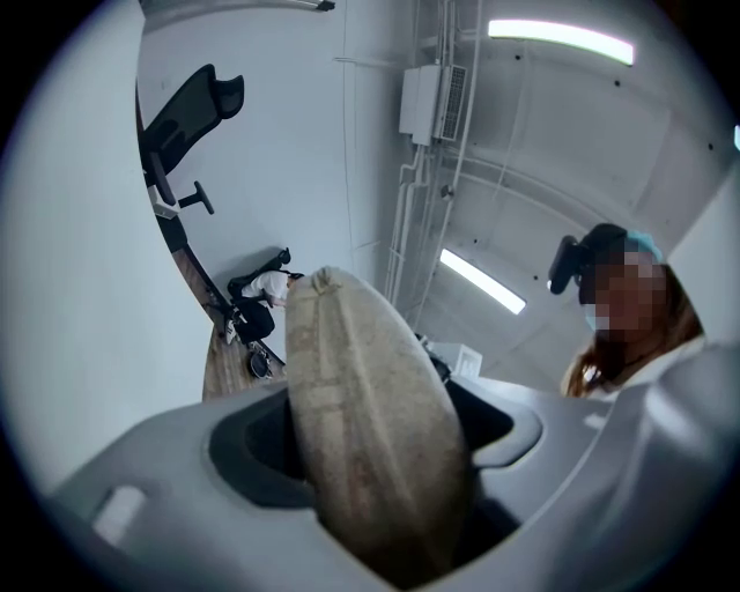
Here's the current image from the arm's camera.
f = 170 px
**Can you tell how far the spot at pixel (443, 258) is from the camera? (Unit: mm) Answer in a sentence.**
The camera is separated from the spot at pixel (443, 258) by 2096 mm.

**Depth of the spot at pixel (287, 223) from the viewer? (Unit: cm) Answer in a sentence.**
From the viewpoint of this photo, the spot at pixel (287, 223) is 180.3 cm away.

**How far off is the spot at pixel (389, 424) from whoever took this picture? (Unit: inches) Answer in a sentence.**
The camera is separated from the spot at pixel (389, 424) by 2.8 in.

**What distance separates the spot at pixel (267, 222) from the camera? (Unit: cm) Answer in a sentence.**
The distance between the lens and the spot at pixel (267, 222) is 164.8 cm.

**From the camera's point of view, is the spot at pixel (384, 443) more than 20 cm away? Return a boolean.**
false

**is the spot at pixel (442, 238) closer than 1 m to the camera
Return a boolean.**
false

